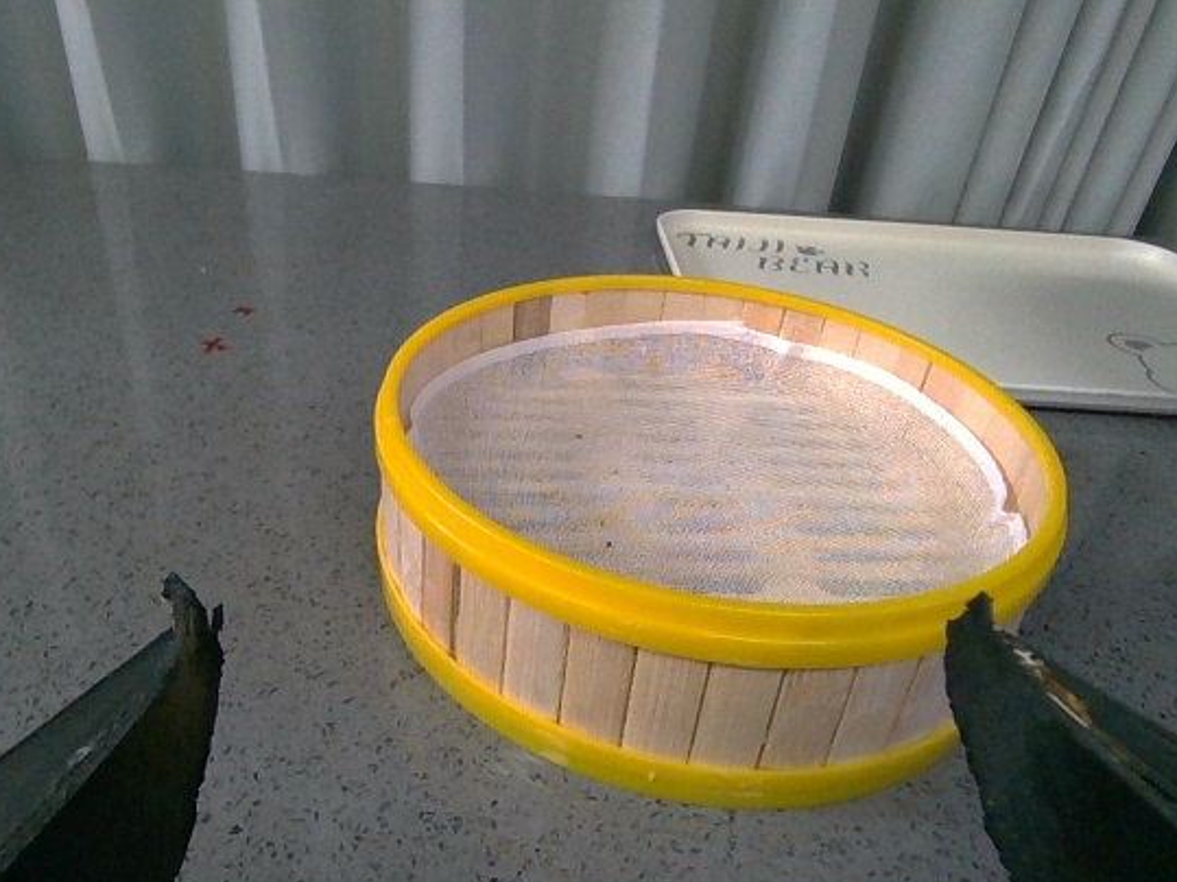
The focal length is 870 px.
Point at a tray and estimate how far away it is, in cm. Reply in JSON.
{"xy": [1077, 319], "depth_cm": 55.9}
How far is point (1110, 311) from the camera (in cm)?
57.2
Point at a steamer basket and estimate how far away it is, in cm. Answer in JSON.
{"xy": [664, 690], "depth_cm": 21.5}
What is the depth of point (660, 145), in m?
0.713
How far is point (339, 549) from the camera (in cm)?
31.9
